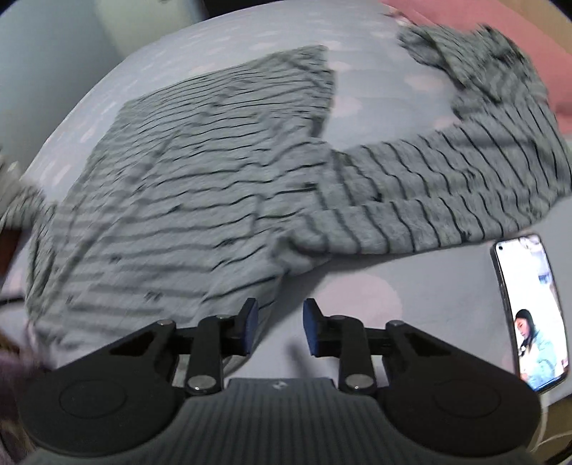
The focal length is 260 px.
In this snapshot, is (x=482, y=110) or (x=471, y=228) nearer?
(x=471, y=228)

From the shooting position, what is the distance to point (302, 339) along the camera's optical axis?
19.7 cm

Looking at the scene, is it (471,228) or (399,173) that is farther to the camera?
(399,173)

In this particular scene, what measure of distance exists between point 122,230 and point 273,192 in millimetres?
194

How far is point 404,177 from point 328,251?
0.351 feet

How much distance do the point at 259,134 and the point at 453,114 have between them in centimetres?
27.6

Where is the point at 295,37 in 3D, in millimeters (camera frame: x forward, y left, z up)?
(557, -31, 532)

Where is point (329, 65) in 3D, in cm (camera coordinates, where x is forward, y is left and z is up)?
(42.5, -8.7, 33.1)

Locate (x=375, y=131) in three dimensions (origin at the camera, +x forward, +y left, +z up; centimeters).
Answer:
(30.2, -11.4, 13.6)

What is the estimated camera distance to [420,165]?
243 millimetres

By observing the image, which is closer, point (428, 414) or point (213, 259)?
point (428, 414)

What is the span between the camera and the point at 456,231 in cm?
20.5

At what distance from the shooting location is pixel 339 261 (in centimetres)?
22.3

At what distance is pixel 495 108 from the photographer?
0.237 meters

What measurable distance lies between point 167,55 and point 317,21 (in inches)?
22.22

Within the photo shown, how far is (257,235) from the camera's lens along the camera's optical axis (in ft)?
0.771

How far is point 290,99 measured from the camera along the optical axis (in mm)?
376

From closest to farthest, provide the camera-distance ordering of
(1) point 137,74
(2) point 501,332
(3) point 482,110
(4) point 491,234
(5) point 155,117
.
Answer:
(2) point 501,332 < (4) point 491,234 < (3) point 482,110 < (5) point 155,117 < (1) point 137,74

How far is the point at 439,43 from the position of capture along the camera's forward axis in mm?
317

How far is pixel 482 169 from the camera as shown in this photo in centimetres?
21.9

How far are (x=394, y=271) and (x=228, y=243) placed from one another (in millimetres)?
146

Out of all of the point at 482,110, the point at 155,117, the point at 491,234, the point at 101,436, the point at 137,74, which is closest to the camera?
the point at 101,436

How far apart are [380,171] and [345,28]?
0.604m
